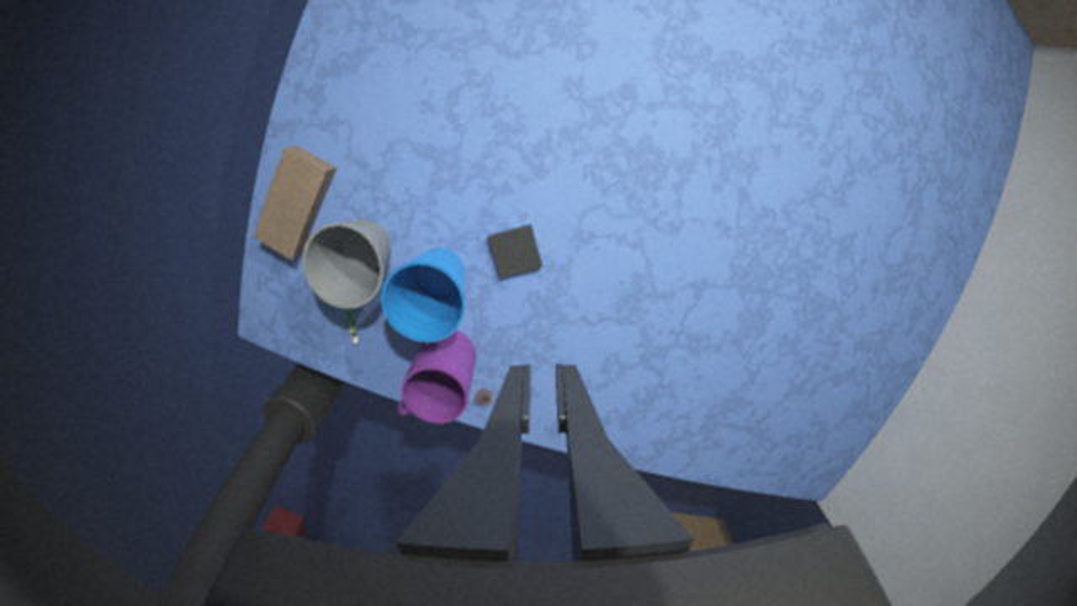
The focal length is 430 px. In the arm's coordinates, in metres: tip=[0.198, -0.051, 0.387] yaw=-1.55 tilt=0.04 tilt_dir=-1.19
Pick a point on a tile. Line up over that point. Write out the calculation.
Tile: pixel (515, 251)
Going straight down, the gripper lands at: (529, 197)
Gap right in the image ≈ -0.016 m
Gap up in the image ≈ -0.059 m
Image right, in the arm's axes = (cos(yaw), sin(yaw)) = (cos(-1.55), sin(-1.55)) = (0.021, -1.000)
Image up, in the arm's axes = (-sin(yaw), cos(yaw)) = (1.000, 0.021)
Move = gap right × image right + gap up × image up = -0.016 × (0.021, -1.000) + (-0.059) × (1.000, 0.021) = (-0.059, 0.015) m
New position = tip + move = (0.198, -0.051) + (-0.059, 0.015) = (0.139, -0.036) m
Distance to move = √((-0.059)² + 0.015²) = 0.061 m
Lined up already (within 0.02 m)? 0.061 ≥ 0.02, so no
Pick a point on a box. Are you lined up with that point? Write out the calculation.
Box: pixel (293, 201)
Going straight down, the gripper lands at: (529, 197)
Gap right in the image ≈ -0.265 m
Gap up in the image ≈ 0.020 m
Image right, in the arm's axes = (cos(yaw), sin(yaw)) = (cos(-1.55), sin(-1.55)) = (0.021, -1.000)
Image up, in the arm's axes = (-sin(yaw), cos(yaw)) = (1.000, 0.021)
Move = gap right × image right + gap up × image up = -0.265 × (0.021, -1.000) + 0.020 × (1.000, 0.021) = (0.014, 0.265) m
New position = tip + move = (0.198, -0.051) + (0.014, 0.265) = (0.212, 0.214) m
Distance to move = √(0.014² + 0.265²) = 0.265 m
Lined up (within 0.02 m)? 0.265 ≥ 0.02, so no
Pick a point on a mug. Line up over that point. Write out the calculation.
Mug: pixel (438, 388)
Going straight down, the gripper lands at: (529, 197)
Gap right in the image ≈ -0.120 m
Gap up in the image ≈ -0.225 m
Image right, in the arm's axes = (cos(yaw), sin(yaw)) = (cos(-1.55), sin(-1.55)) = (0.021, -1.000)
Image up, in the arm's axes = (-sin(yaw), cos(yaw)) = (1.000, 0.021)
Move = gap right × image right + gap up × image up = -0.120 × (0.021, -1.000) + (-0.225) × (1.000, 0.021) = (-0.228, 0.115) m
New position = tip + move = (0.198, -0.051) + (-0.228, 0.115) = (-0.030, 0.064) m
Distance to move = √((-0.228)² + 0.115²) = 0.255 m
Lined up already (within 0.02 m)? 0.255 ≥ 0.02, so no
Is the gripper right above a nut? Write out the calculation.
Nut: pixel (483, 399)
Going straight down, the gripper lands at: (529, 197)
Gap right in the image ≈ -0.067 m
Gap up in the image ≈ -0.261 m
Image right, in the arm's axes = (cos(yaw), sin(yaw)) = (cos(-1.55), sin(-1.55)) = (0.021, -1.000)
Image up, in the arm's axes = (-sin(yaw), cos(yaw)) = (1.000, 0.021)
Move = gap right × image right + gap up × image up = -0.067 × (0.021, -1.000) + (-0.261) × (1.000, 0.021) = (-0.262, 0.062) m
New position = tip + move = (0.198, -0.051) + (-0.262, 0.062) = (-0.064, 0.011) m
Distance to move = √((-0.262)² + 0.062²) = 0.269 m
Lined up (within 0.02 m)? 0.269 ≥ 0.02, so no
